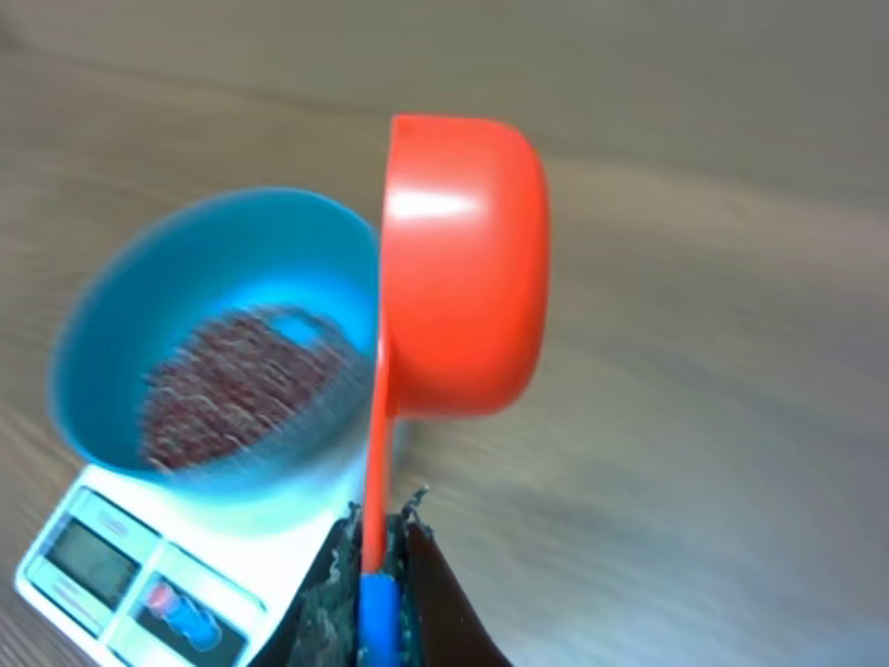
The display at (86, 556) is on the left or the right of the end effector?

Easy: left.

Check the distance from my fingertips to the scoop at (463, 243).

Estimated at 2.0 inches.

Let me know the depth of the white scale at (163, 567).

It's about 11.8 inches away.

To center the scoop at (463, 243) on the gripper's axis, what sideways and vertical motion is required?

You'd move 0.4 inches right and 1.7 inches up.

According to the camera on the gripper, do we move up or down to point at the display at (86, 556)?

Down, in its own frame.

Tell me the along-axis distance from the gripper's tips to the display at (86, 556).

Around 6.5 inches forward.

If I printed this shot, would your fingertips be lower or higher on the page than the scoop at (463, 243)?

The fingertips are lower in the shot.

